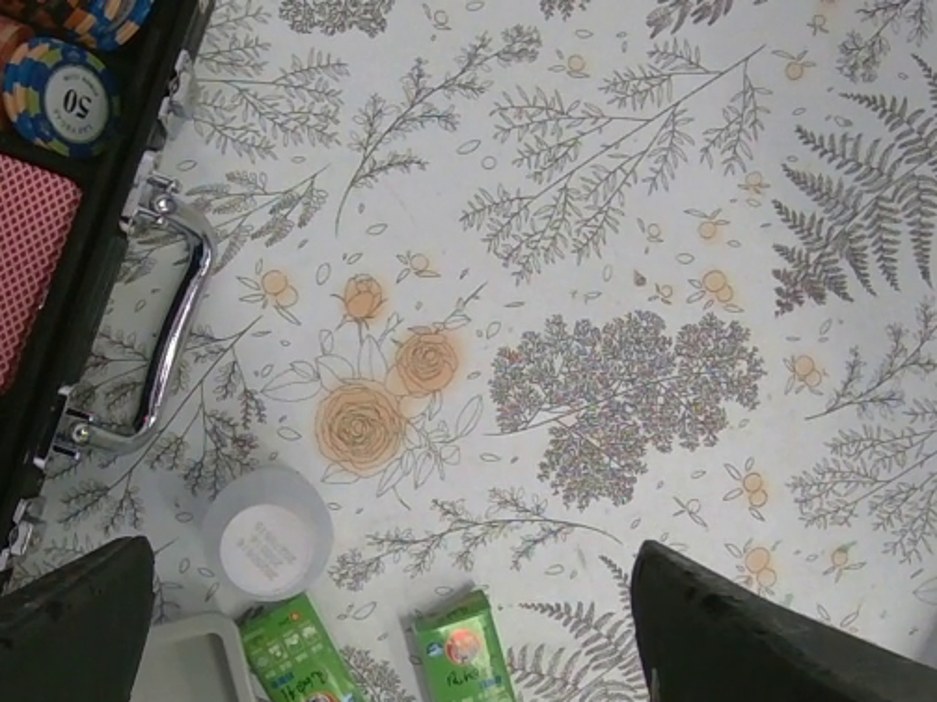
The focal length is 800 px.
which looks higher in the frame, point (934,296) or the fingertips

point (934,296)

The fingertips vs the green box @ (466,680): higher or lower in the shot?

higher

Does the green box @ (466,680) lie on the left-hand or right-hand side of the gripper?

right

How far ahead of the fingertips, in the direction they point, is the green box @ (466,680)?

about 6.5 centimetres

